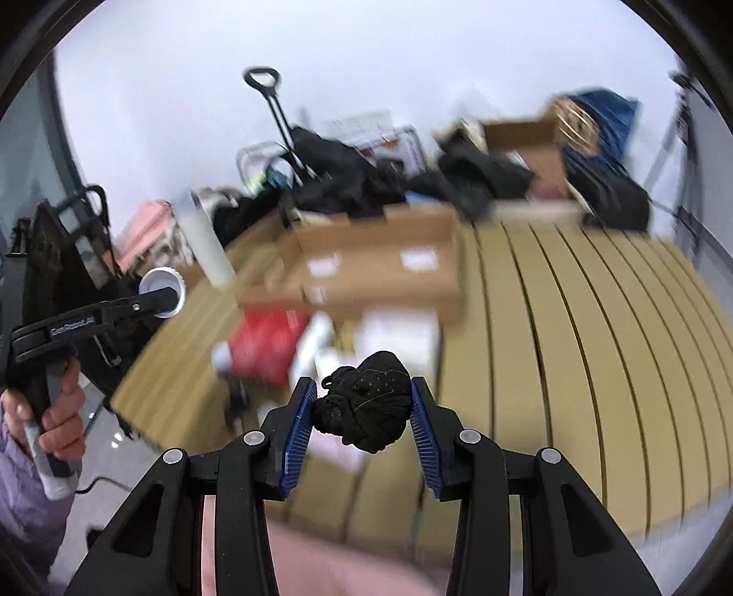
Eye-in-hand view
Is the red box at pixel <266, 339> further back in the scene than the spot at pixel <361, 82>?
nope
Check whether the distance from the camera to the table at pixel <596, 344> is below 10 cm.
nope
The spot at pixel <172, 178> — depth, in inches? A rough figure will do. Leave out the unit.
47
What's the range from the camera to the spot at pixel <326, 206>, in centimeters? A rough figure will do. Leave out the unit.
73
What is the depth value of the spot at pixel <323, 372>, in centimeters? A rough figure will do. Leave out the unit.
32
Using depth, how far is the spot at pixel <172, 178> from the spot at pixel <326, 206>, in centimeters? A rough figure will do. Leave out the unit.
118
